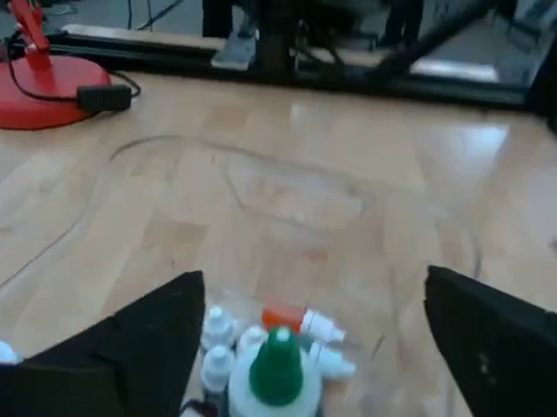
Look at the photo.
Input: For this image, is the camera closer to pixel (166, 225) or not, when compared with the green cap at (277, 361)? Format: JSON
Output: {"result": false}
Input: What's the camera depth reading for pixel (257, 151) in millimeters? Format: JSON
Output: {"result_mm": 379}
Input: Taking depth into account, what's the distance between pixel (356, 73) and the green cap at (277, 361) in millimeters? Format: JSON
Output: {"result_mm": 442}
